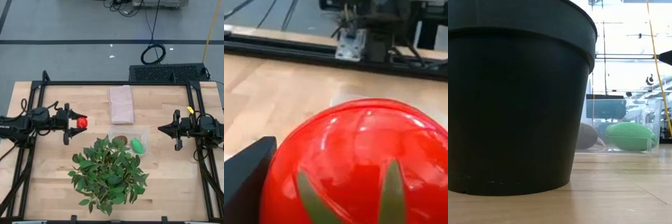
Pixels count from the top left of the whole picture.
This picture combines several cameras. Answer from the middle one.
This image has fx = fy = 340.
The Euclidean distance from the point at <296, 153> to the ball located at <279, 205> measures 1.1 cm.
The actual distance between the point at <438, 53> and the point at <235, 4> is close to 334.2 cm.
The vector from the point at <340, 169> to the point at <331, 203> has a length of 0.7 cm.
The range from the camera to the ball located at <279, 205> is 7.2 cm.
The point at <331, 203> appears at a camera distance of 6.8 cm.
